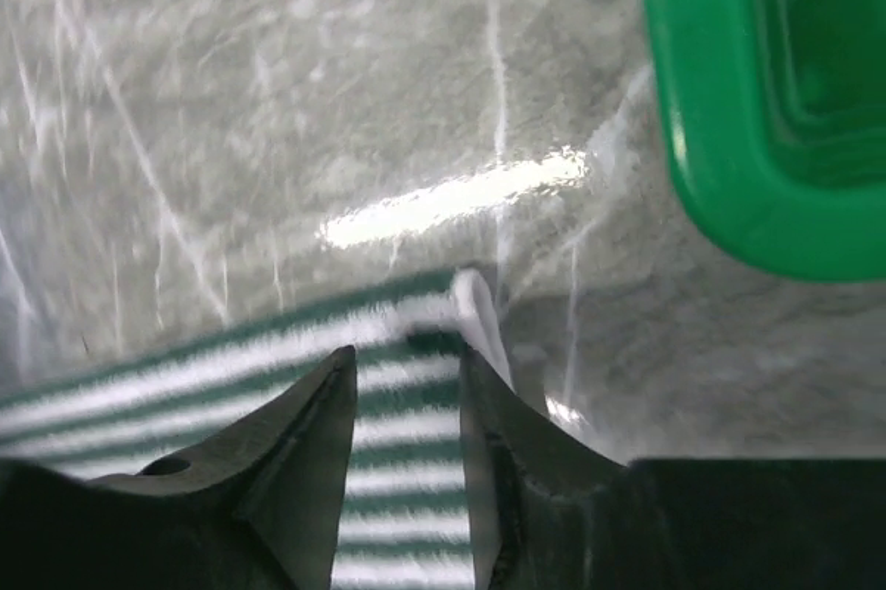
**What's the straight-line gap from fingertip to the striped towel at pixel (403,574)? I need it in inches.**
3.5

